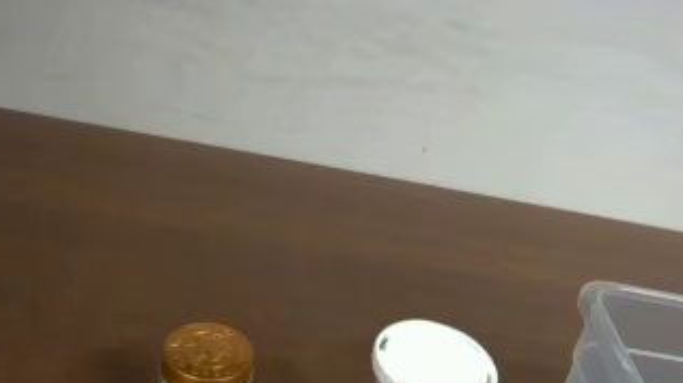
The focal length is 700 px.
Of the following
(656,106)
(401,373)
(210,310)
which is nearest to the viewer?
(401,373)

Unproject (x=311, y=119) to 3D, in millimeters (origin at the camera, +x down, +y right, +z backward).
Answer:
(-62, -26, -623)

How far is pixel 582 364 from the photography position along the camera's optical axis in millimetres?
316

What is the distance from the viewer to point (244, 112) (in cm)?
61.7

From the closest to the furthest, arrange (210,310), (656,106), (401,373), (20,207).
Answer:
(401,373) < (210,310) < (20,207) < (656,106)

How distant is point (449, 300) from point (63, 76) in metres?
0.369

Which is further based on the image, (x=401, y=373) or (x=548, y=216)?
(x=548, y=216)

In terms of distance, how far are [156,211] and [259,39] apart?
0.178 m

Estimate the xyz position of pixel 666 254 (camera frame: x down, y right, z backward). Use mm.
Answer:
(58, 298, -630)

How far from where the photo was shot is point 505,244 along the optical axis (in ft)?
1.894

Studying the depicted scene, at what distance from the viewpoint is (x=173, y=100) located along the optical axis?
0.610 meters

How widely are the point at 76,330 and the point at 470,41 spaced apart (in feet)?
1.288

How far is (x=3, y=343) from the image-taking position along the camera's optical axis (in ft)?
1.152

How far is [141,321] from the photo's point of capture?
390 mm

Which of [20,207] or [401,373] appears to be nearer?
[401,373]

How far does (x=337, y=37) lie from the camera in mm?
593

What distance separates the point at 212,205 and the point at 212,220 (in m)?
0.023

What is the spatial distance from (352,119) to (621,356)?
384 millimetres

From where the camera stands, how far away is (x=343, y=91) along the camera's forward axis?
61.2 cm

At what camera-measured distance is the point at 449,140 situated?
2.089ft

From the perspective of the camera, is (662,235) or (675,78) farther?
(662,235)

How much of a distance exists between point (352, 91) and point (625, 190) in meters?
0.282

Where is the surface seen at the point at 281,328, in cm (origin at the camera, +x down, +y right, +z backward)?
(8.2, -3.6, -41.3)
